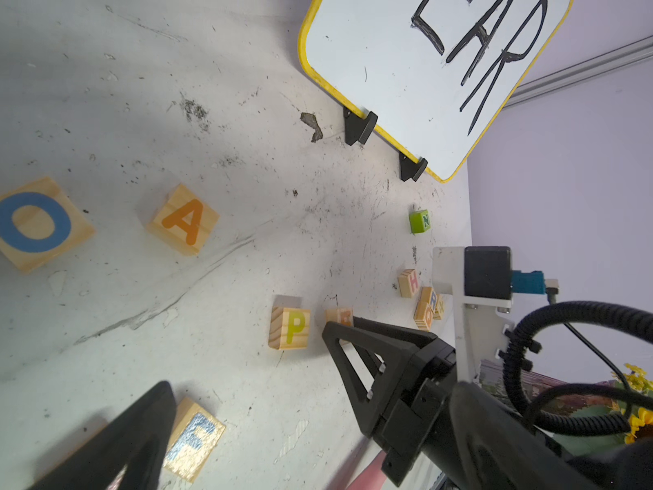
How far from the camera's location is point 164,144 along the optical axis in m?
0.168

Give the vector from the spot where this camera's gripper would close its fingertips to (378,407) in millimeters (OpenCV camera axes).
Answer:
(39, 54, 94)

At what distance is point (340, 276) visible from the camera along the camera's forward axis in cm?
29.3

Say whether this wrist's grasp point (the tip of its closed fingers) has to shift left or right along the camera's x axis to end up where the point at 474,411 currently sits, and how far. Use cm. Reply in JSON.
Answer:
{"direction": "right", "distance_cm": 4.8}

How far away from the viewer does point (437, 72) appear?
330mm

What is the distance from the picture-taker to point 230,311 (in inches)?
7.65

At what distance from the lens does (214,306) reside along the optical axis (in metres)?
0.186

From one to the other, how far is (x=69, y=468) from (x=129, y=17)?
0.209 metres

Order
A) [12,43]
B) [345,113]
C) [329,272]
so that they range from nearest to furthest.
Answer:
1. [12,43]
2. [329,272]
3. [345,113]

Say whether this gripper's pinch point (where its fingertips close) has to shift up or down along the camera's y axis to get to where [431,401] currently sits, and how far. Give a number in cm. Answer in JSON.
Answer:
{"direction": "down", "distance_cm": 3.5}

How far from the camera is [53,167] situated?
0.421 ft

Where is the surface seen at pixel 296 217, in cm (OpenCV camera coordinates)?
(-2.8, -2.4, 25.1)

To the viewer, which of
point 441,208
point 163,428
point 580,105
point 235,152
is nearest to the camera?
point 163,428

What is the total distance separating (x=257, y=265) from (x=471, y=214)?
29.07 inches

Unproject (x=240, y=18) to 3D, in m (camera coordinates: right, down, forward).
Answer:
(-0.070, -0.172, 0.218)

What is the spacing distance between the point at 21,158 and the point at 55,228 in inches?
1.44

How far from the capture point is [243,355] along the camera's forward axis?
0.200 meters

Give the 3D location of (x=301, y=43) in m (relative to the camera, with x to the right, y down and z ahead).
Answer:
(-0.021, -0.159, 0.229)

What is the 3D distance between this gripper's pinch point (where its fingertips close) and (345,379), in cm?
13.4

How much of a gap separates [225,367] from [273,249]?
8.9 centimetres

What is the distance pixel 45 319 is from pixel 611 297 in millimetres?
887

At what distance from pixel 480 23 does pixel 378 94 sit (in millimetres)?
155

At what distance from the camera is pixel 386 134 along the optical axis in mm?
338

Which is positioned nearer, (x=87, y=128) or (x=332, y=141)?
(x=87, y=128)

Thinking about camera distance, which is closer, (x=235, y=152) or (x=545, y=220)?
(x=235, y=152)

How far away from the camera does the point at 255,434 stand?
0.664 ft
